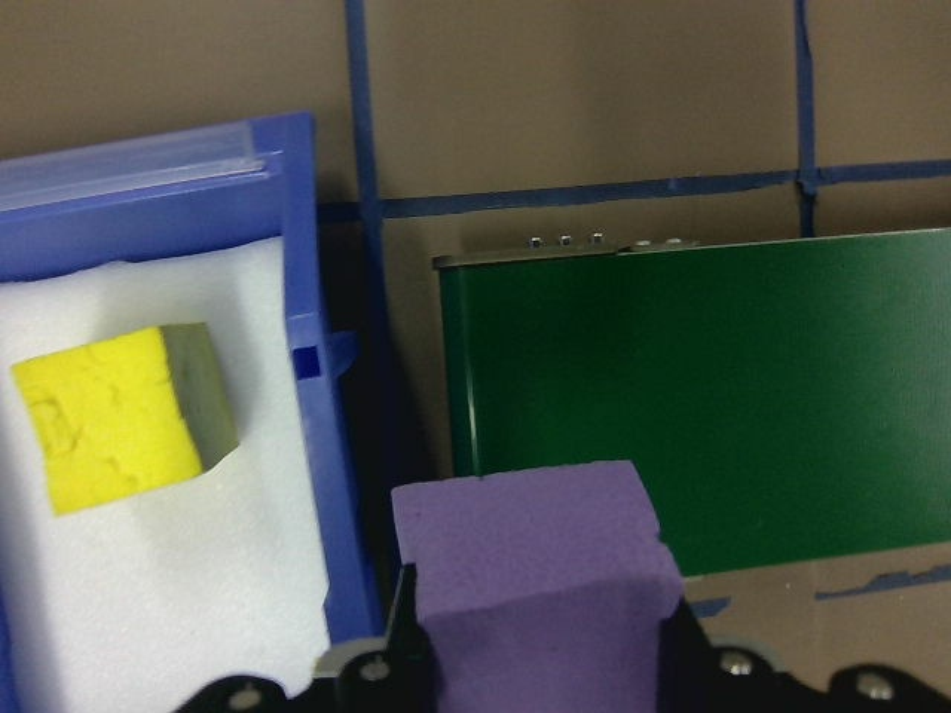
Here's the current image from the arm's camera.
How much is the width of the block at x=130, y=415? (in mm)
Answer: 77 millimetres
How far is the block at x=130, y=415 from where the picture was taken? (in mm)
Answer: 269 millimetres
